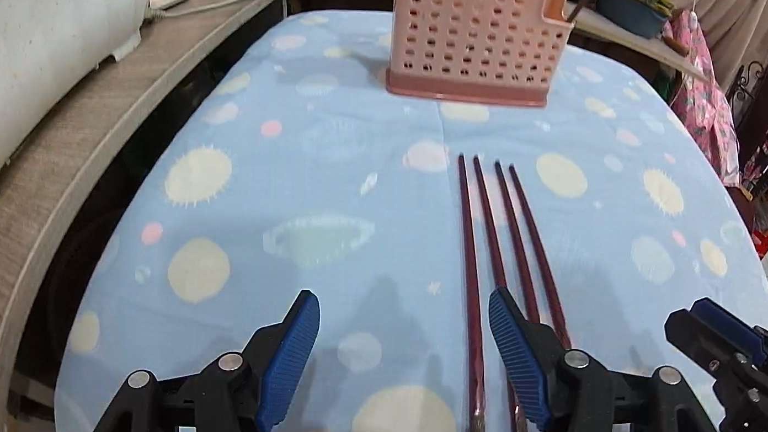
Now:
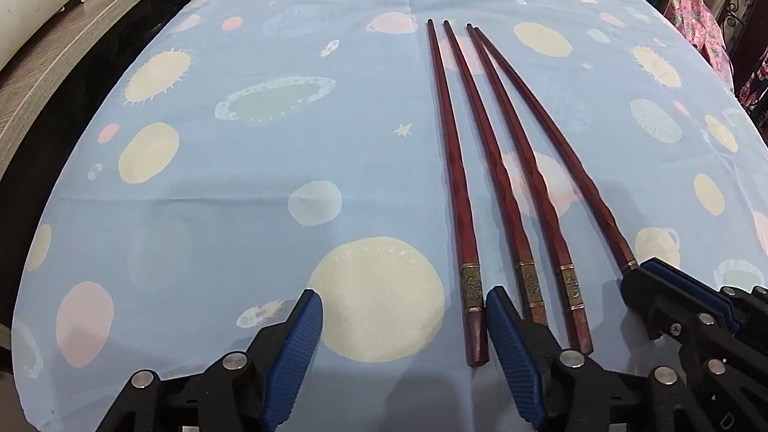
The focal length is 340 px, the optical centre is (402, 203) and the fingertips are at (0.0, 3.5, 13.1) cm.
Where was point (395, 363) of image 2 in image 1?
out of view
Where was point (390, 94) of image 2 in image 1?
[423, 247]
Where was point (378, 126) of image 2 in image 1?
[412, 281]
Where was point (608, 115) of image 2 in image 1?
[610, 262]
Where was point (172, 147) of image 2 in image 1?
[223, 271]
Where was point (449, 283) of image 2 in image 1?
[461, 424]
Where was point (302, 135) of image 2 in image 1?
[347, 284]
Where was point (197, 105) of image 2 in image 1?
[242, 226]
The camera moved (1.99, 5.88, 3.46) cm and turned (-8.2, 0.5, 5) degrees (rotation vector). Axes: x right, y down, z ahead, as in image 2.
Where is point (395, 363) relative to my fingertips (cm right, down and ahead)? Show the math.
In image 1: out of view, so can't triangulate
Depth: about 11.4 cm
Right of the camera: about -0.2 cm
Down from the camera: about 5.8 cm
Offset = (right, down, depth) - fingertips = (-0.2, 5.8, 11.4) - (0.0, 3.5, 13.1) = (-0.2, 2.3, -1.7) cm
Would the fingertips close on that exact spot? no
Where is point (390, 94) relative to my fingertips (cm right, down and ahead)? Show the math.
In image 1: (423, 247)
Lens distortion: small
With the camera's turn undone = (423, 247) rotated by (8.2, -0.5, -5) degrees = (421, 196)
Parallax in y = 196 - 94 = 102 px
Pixels from centre = 196 - 203 = -7 px
Depth = (focal length * move down - pixels from centre * move ahead) / parallax = (340 * 5.88 - (-7) * 3.46) / 102 = (1999.2 - (-24.22)) / 102 = 2023.42 / 102 = 19.8 cm
Right of the camera: about -0.7 cm
Down from the camera: about -6.6 cm
Offset = (right, down, depth) - fingertips = (-0.7, -6.6, 19.8) - (0.0, 3.5, 13.1) = (-0.7, -10.1, 6.7) cm
Would the fingertips close on that exact spot? no
